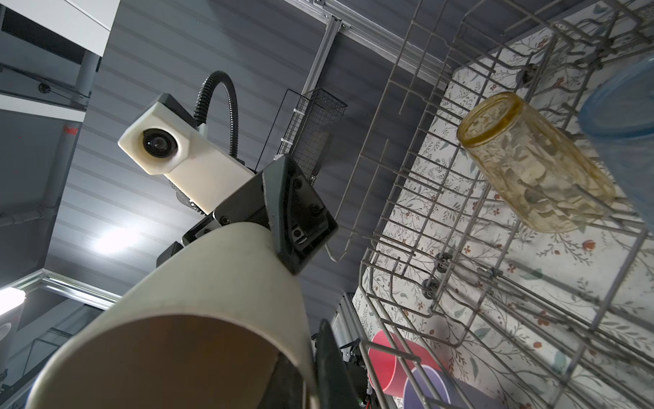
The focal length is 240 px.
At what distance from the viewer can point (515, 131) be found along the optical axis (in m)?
0.231

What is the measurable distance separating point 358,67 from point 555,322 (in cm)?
69.9

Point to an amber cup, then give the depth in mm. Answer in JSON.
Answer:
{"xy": [533, 163], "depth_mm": 240}

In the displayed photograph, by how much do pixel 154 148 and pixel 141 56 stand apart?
0.727 meters

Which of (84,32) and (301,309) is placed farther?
(84,32)

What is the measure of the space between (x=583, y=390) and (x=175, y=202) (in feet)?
2.843

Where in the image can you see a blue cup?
(630, 134)

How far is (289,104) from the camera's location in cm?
71.4

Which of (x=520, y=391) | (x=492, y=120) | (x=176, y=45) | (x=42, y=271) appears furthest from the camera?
(x=42, y=271)

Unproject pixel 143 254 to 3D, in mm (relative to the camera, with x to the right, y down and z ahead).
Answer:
(-580, 147, 726)

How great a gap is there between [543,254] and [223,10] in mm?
863

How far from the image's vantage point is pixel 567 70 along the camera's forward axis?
1.272 feet

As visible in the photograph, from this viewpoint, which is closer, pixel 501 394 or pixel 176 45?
pixel 501 394

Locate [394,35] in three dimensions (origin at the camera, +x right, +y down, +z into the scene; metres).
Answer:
(0.193, -0.461, 0.701)

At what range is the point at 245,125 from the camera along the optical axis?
70.6 centimetres

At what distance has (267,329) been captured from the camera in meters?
0.074

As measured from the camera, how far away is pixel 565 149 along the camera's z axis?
0.238 m

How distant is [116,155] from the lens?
2.173 feet

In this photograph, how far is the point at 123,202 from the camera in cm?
68.9
